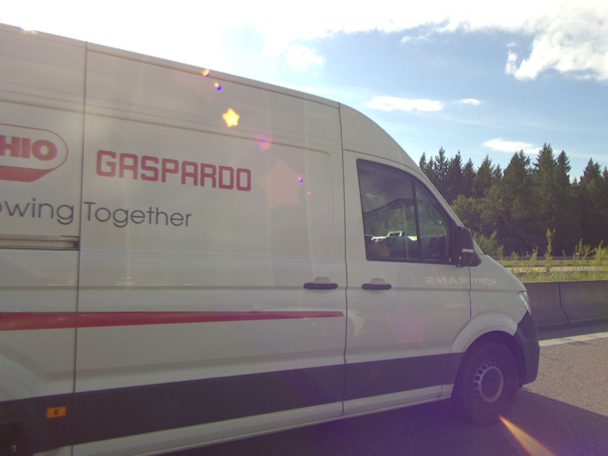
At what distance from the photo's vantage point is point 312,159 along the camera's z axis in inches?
122

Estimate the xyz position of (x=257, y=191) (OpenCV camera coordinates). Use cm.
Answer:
(-28, -22, 284)

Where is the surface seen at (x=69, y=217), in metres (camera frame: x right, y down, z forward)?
(-1.20, -0.05, 2.49)

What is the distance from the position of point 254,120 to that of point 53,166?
1.14 metres

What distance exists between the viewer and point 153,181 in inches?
103

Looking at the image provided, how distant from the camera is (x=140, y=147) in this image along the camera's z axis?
2.66 metres

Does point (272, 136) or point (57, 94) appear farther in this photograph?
point (272, 136)

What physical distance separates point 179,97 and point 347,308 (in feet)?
5.43

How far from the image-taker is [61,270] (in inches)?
94.6

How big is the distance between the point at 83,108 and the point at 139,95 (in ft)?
0.95

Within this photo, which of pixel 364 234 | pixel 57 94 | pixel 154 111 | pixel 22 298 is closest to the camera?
pixel 22 298

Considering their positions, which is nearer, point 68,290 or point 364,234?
point 68,290

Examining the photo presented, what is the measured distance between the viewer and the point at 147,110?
2699 millimetres

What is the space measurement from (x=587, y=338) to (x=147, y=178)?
7434mm

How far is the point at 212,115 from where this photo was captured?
9.41 feet

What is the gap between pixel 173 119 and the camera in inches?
109

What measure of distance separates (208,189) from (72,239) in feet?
2.43

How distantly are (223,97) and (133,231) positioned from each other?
3.16ft

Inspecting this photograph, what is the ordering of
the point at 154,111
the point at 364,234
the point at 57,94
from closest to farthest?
the point at 57,94 < the point at 154,111 < the point at 364,234

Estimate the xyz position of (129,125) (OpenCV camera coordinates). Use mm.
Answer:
(-958, -545, 2645)

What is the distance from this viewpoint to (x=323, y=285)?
9.86ft

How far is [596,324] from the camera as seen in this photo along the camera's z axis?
8.17 metres
